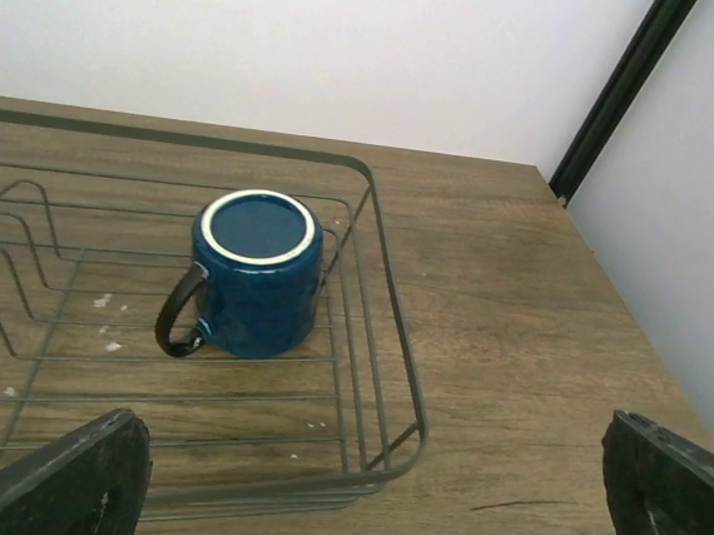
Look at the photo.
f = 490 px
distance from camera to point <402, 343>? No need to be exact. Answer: 26 cm
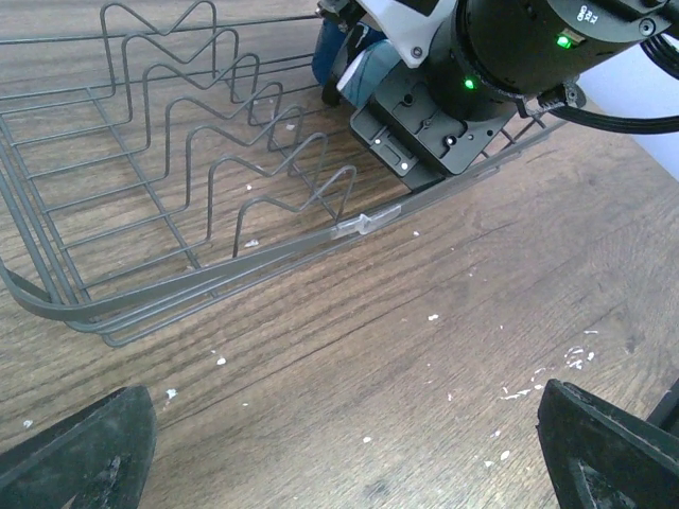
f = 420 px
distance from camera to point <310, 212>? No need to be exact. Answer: 34 cm
